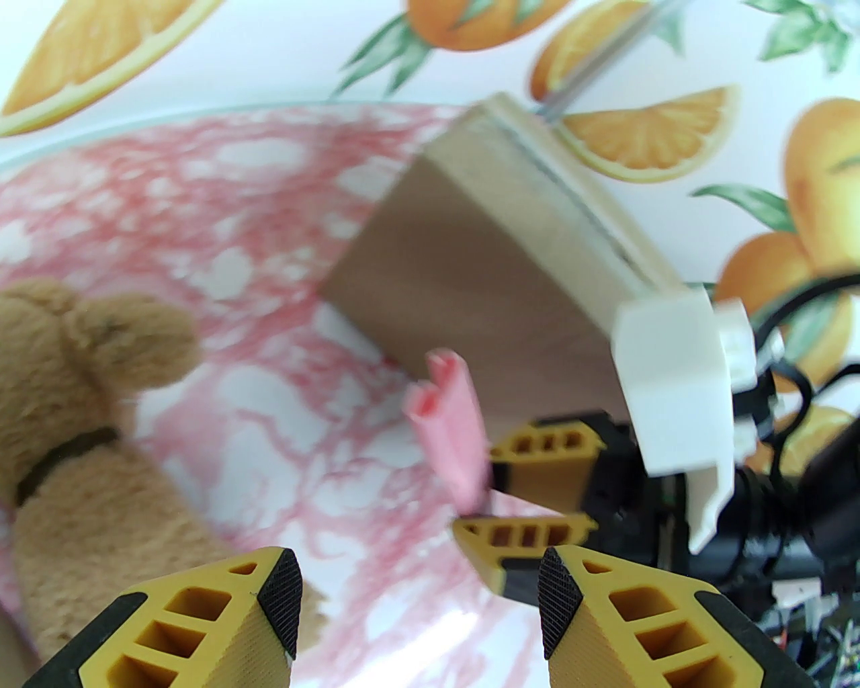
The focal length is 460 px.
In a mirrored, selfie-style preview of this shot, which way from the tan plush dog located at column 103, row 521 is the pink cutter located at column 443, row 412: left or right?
left
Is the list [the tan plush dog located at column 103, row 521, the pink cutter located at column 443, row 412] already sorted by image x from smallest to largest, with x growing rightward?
yes
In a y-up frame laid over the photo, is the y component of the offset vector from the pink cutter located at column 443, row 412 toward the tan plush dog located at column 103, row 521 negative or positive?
negative
